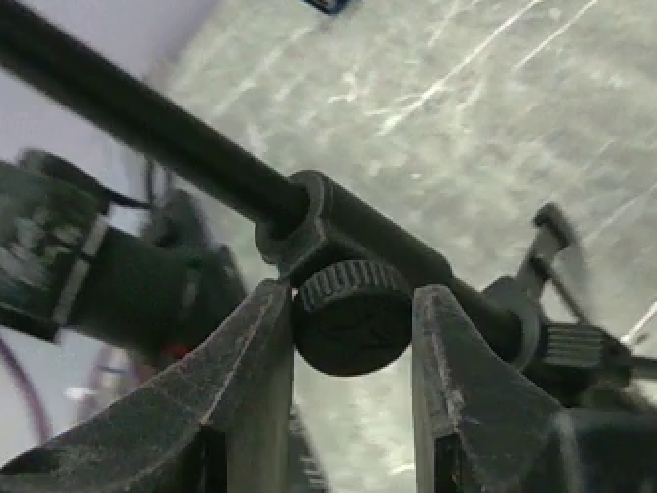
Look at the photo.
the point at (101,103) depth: 13.2 centimetres
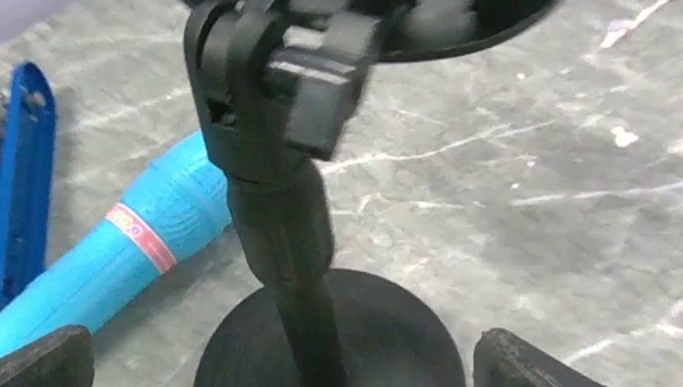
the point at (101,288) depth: 28.7 centimetres
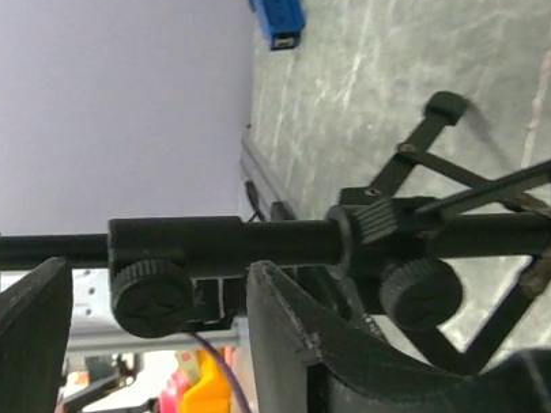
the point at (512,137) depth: 25.7 centimetres
